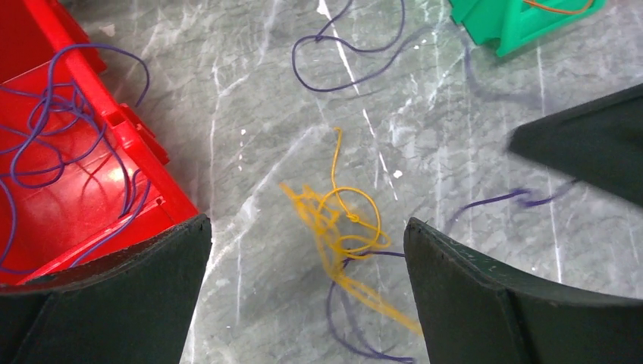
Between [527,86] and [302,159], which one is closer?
[302,159]

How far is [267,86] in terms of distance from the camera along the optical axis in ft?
0.881

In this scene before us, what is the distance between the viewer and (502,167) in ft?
0.928

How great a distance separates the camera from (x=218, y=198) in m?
0.244

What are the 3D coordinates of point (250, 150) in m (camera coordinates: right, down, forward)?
(-0.054, -0.026, 0.255)

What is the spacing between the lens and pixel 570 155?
0.128 m

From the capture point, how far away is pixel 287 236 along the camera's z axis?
0.805 ft

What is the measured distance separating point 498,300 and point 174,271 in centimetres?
9.7

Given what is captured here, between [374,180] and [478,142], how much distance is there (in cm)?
10.2

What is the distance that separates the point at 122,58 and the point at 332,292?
0.244 meters

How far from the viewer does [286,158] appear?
0.258 meters

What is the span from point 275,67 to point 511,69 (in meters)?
0.221

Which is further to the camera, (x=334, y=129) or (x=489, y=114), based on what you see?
(x=489, y=114)

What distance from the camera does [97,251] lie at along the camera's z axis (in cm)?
18.9

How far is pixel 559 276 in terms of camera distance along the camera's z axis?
0.881 feet

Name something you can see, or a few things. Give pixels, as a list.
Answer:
- small yellow-orange wire knot (345, 220)

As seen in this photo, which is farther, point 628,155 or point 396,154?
point 396,154

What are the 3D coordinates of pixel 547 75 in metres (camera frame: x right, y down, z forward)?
(0.218, -0.104, 0.311)
